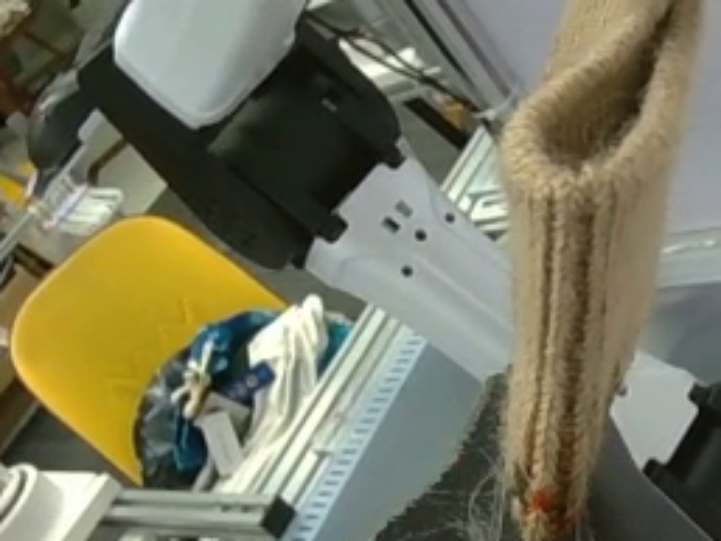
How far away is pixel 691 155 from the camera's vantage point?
816 mm

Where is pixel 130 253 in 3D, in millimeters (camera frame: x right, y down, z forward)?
(-377, -29, 1941)

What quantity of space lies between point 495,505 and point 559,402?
15 mm

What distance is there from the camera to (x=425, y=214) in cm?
49.3

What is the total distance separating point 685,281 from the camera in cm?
84.5

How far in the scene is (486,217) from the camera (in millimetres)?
1109

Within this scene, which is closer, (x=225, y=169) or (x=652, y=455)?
(x=225, y=169)

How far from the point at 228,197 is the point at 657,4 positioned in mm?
393

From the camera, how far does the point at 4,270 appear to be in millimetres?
3838

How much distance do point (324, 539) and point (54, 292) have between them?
1.098 metres

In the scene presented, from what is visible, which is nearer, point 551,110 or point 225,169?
point 551,110

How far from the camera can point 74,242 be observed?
4.008m

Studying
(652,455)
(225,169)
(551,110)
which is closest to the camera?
(551,110)

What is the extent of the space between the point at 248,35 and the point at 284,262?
12.0 centimetres

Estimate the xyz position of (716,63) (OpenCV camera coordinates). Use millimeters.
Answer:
(247, -145, 734)

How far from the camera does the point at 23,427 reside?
351.4 centimetres

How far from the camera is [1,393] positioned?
3439 millimetres

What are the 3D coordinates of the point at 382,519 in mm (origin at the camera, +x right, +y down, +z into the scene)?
(20, 196, 875)

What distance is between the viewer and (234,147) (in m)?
0.466

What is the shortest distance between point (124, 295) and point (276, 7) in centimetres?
157.4

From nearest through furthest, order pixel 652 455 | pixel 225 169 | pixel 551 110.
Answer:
1. pixel 551 110
2. pixel 225 169
3. pixel 652 455

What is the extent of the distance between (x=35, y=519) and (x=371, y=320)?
1.203 feet

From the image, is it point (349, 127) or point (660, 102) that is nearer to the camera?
point (660, 102)
